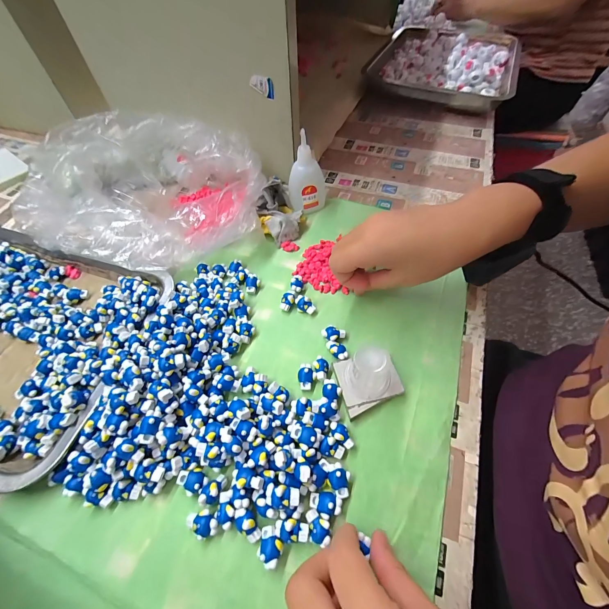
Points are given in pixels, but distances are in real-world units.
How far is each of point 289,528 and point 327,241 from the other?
27.5 centimetres

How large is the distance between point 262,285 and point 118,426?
0.580 ft

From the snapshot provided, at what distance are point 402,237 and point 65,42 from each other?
521mm

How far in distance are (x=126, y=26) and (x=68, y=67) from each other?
143mm

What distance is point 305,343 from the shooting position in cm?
28.0

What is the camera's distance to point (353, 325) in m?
0.29

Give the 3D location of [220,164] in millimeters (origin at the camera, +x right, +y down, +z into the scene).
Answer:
(-111, -185, 393)

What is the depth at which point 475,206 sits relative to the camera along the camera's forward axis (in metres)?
0.23

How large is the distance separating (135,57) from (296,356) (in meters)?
0.43

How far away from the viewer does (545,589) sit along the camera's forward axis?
19.5cm

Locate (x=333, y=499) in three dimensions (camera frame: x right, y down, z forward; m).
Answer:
(0.020, 0.133, 0.203)

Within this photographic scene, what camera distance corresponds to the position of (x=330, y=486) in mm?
210

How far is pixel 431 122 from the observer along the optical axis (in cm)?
47.8

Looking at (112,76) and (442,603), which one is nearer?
(442,603)

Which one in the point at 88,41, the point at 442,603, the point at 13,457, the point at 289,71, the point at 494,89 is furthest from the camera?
the point at 494,89

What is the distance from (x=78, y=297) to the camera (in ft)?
1.03

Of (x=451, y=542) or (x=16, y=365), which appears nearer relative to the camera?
(x=451, y=542)

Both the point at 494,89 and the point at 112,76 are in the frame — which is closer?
the point at 112,76

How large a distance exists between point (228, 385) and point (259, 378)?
2.5 cm

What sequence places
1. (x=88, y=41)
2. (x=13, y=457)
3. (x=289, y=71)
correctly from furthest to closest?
(x=88, y=41) > (x=289, y=71) > (x=13, y=457)

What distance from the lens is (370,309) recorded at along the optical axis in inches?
11.76

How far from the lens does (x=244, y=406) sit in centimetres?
22.8

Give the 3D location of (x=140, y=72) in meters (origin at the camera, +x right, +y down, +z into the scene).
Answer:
(-0.218, -0.307, 0.395)
